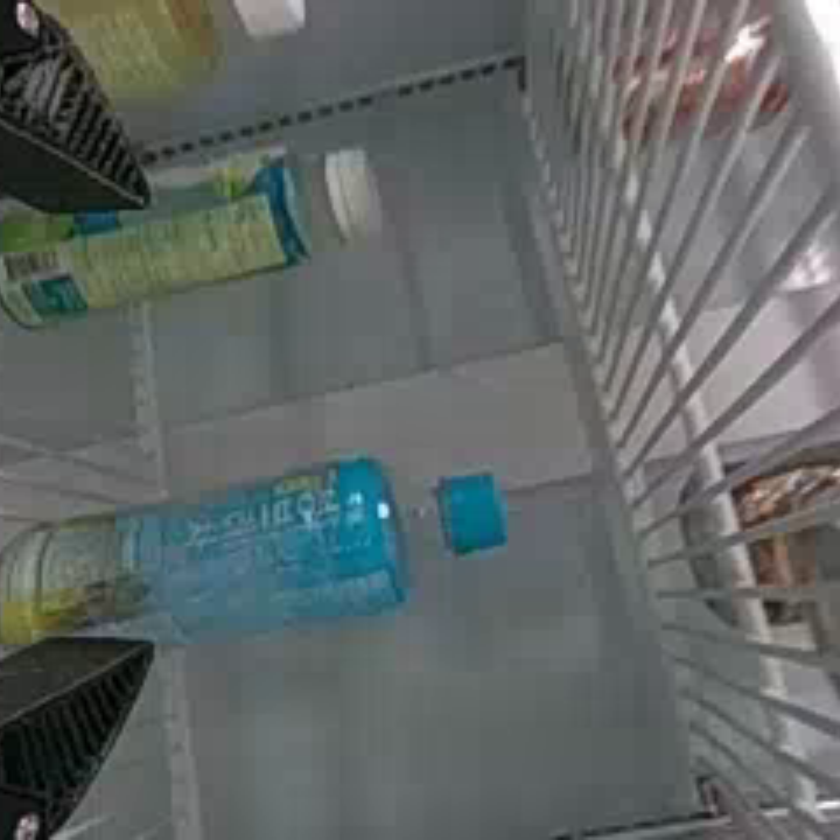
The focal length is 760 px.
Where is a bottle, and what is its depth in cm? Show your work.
Position in the image: (257, 211)
Edges: (169, 174), (196, 286)
Span in pixels = sqrt((196 - 169)^2 + (286 - 174)^2) = 115 px
Actual span: about 5.1 cm
Distance = focal length * actual span / span in pixels = 760 * 5.1 / 115 = 33.7 cm
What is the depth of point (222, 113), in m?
0.500
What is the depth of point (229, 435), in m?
0.492
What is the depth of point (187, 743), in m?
0.435
